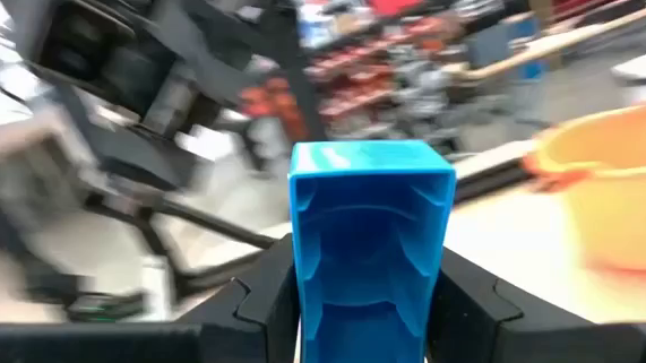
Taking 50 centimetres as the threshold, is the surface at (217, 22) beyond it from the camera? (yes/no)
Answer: No
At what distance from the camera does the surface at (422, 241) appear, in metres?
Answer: 0.081
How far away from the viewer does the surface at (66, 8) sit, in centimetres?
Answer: 18.7
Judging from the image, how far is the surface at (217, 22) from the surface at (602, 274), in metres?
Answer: 0.445
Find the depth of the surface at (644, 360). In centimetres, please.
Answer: 3.5
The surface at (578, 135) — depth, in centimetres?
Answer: 42.5
